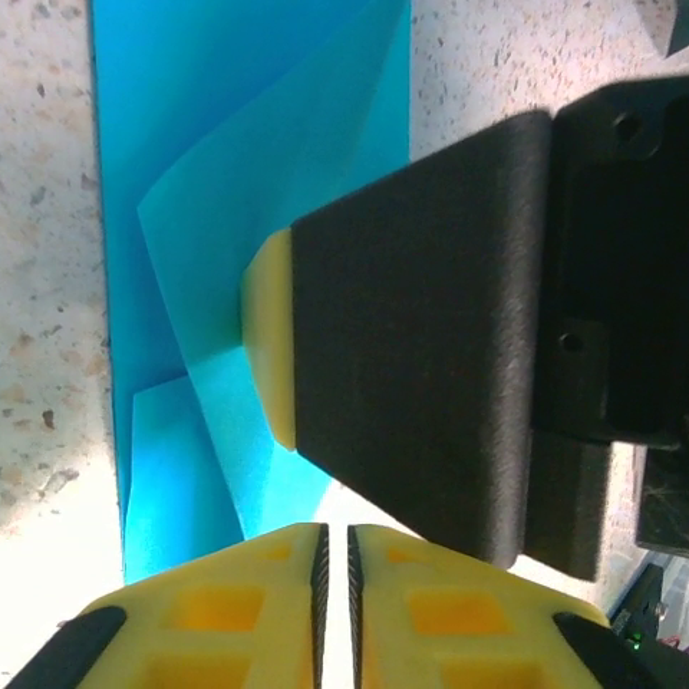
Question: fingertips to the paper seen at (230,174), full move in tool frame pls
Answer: left 24 millimeters, up 51 millimeters, forward 57 millimeters

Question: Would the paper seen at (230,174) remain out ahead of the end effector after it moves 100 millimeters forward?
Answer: nope

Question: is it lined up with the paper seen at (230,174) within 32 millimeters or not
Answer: nope

